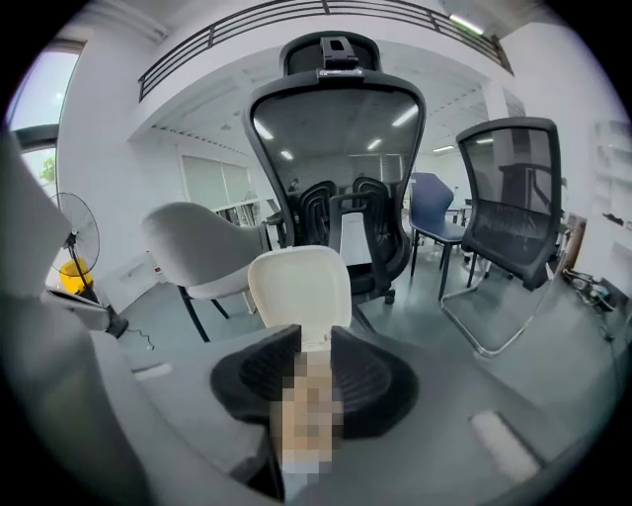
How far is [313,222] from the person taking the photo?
0.500 m

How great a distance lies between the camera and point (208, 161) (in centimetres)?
307.3

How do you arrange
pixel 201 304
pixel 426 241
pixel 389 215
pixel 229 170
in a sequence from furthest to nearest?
pixel 229 170 → pixel 426 241 → pixel 201 304 → pixel 389 215

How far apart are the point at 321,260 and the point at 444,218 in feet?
4.328

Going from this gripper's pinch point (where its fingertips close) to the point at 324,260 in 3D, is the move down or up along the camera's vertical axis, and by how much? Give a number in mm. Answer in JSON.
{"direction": "up", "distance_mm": 40}

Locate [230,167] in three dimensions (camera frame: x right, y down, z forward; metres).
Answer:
(-2.792, -2.752, 4.033)

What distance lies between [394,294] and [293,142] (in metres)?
0.951

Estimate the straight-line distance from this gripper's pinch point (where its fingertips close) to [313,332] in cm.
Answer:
25.3

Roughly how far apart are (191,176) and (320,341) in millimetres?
4102

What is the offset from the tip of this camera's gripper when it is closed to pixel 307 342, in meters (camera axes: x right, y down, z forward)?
(-0.016, 0.163, 0.220)

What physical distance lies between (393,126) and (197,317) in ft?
3.680

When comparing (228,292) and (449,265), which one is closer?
(228,292)

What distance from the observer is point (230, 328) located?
0.862 m

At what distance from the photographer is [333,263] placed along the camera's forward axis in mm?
251

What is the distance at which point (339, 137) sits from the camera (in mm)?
341

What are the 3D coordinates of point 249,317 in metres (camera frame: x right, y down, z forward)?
(-0.478, 0.459, 0.951)

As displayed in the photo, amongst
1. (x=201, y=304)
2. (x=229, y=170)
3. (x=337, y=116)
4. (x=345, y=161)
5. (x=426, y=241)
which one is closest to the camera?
(x=337, y=116)

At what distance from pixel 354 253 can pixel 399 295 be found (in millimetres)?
766

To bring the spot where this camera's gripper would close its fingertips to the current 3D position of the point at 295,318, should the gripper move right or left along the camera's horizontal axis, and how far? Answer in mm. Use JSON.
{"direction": "left", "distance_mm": 39}

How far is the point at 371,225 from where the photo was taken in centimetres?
42.0

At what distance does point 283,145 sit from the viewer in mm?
344

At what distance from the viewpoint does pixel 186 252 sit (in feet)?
1.133

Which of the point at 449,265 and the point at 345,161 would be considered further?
the point at 449,265

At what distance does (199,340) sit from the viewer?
764 millimetres

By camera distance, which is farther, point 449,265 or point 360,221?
point 449,265

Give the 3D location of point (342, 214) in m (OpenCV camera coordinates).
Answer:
(0.069, -0.104, 0.399)

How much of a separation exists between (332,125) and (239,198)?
5200 mm
